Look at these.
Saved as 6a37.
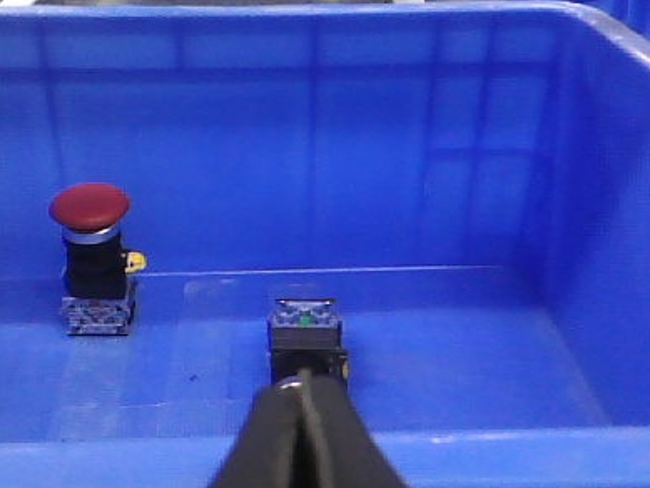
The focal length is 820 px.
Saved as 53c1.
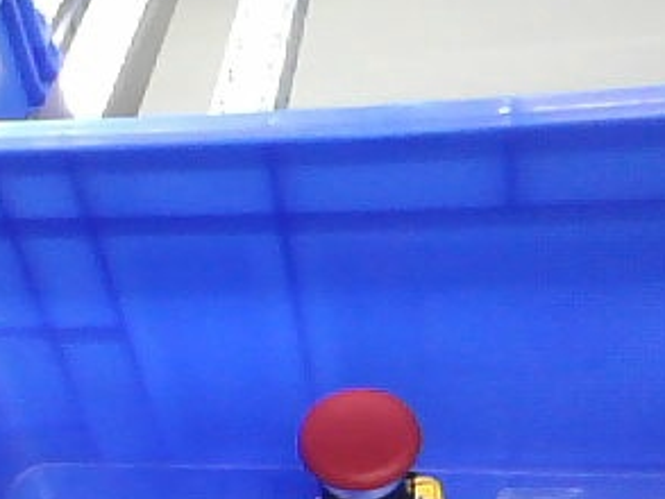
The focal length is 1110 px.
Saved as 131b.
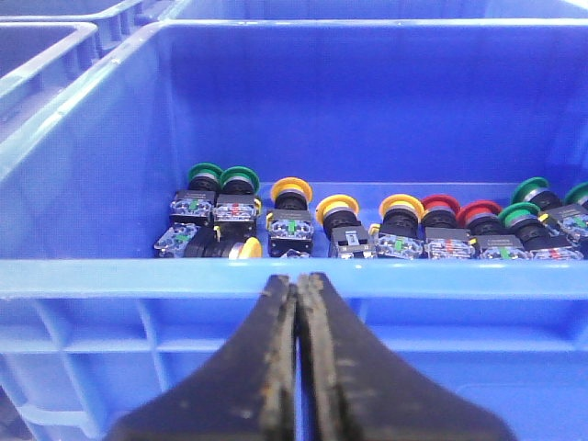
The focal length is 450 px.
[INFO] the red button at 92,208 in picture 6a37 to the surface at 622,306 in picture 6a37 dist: 9.8 inches
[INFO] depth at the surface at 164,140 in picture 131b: 14.7 inches
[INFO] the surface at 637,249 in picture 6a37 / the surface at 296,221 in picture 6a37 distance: 7.2 inches
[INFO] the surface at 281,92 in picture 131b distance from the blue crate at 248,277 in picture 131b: 11.9 inches
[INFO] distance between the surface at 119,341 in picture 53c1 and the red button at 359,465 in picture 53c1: 4.1 inches
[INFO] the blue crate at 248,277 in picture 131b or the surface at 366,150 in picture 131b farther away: the surface at 366,150 in picture 131b
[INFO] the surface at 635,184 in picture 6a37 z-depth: 13.9 inches
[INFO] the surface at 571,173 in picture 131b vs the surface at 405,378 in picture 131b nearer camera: the surface at 405,378 in picture 131b
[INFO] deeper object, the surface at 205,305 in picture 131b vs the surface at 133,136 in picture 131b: the surface at 133,136 in picture 131b
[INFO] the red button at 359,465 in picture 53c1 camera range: 13.0 inches
